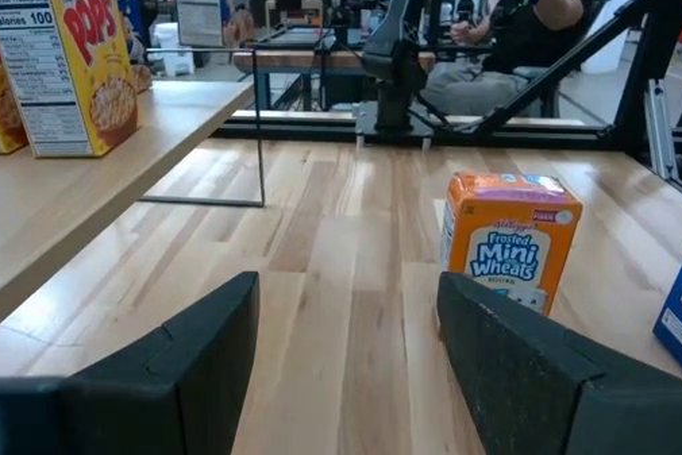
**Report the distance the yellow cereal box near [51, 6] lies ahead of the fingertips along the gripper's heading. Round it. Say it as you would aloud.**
Fifteen centimetres

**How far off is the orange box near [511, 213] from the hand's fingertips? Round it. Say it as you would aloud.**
Twenty centimetres

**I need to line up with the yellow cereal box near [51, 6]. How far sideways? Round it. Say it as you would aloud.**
Fifteen centimetres left

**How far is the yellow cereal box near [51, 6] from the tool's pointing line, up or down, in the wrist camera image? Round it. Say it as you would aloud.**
Eight centimetres up

